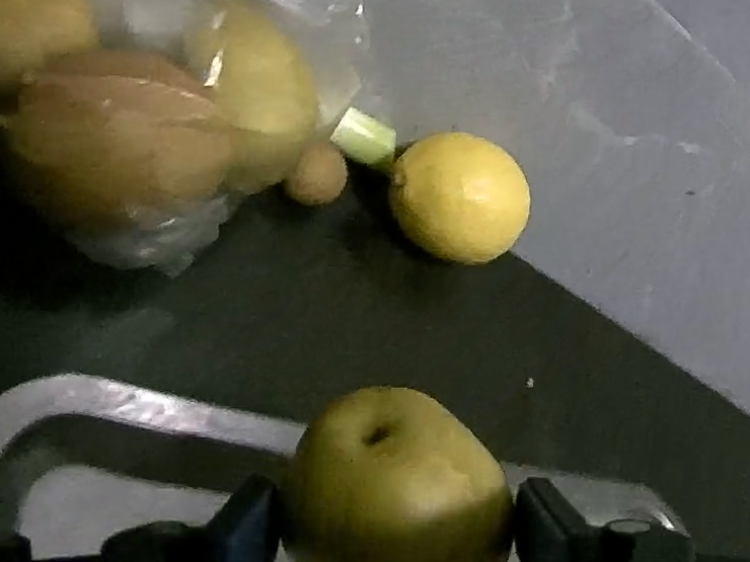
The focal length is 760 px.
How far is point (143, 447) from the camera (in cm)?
20.1
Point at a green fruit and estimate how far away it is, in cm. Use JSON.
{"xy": [393, 500], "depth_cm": 12.7}
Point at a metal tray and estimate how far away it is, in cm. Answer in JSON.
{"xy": [67, 460], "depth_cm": 19.5}
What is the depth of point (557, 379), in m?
0.362
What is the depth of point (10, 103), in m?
0.197
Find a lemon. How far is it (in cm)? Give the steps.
Position in the image: (461, 199)
Edge pixels: (391, 180), (528, 214)
Size in pixels = sqrt((528 - 391)**2 + (214 - 180)**2) = 141 px
Actual size ~ 6.1 cm
Distance from the camera = focal length * actual size / size in pixels = 760 * 6.1 / 141 = 32.9 cm
